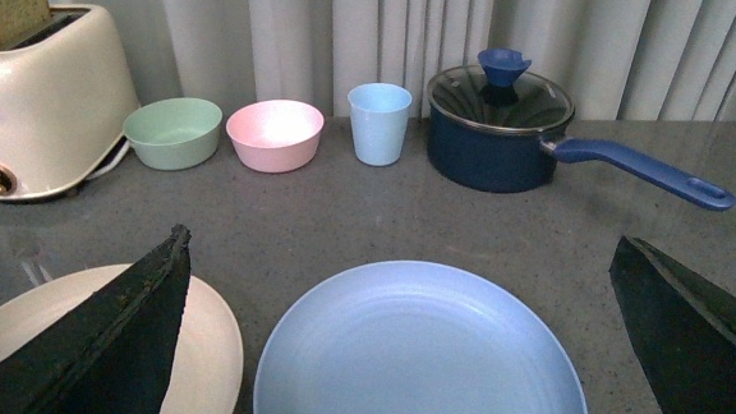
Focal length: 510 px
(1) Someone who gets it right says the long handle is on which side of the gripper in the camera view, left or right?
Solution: Right.
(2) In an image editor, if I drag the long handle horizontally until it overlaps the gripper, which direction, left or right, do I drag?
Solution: Left.
